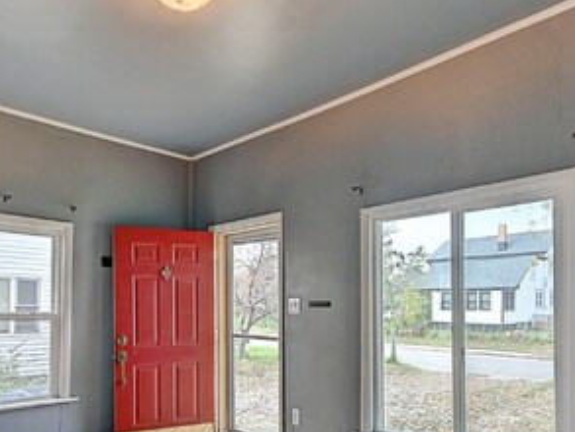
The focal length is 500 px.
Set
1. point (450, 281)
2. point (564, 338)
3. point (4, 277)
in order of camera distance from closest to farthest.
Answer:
point (564, 338) → point (450, 281) → point (4, 277)

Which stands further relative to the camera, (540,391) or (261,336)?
(261,336)

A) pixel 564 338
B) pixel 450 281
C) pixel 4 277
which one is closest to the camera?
pixel 564 338

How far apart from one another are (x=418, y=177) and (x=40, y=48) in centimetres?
253

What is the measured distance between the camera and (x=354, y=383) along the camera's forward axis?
11.7 ft

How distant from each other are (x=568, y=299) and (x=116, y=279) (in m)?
3.64

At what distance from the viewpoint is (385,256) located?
143 inches

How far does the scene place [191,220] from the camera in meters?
5.41

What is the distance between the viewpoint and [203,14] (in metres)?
2.95

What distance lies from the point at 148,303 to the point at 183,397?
972 mm

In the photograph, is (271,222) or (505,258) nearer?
(505,258)

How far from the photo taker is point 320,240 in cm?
403

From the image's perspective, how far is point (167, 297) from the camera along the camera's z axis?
4.77 metres

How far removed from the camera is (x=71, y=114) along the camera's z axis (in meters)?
4.40

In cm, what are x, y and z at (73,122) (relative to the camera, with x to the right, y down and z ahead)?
(-185, -76, 457)

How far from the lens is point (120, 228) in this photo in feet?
15.3

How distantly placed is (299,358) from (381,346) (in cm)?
82

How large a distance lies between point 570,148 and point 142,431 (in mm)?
4039

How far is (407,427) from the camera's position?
3.27 metres

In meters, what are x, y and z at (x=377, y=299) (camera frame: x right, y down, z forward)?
(0.66, 0.63, 3.59)

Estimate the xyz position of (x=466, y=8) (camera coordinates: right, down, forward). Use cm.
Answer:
(96, -108, 288)

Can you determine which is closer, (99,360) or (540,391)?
(540,391)

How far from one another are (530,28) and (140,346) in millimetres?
3879
